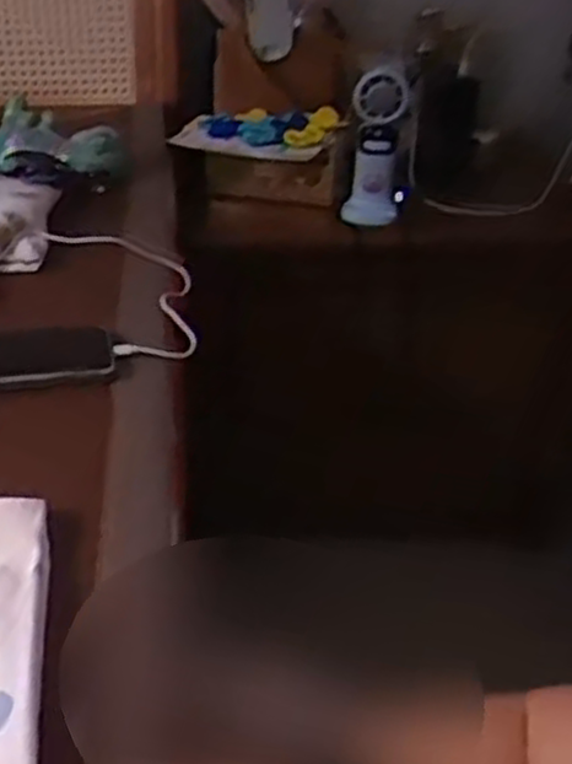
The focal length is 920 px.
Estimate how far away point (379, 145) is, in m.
1.023
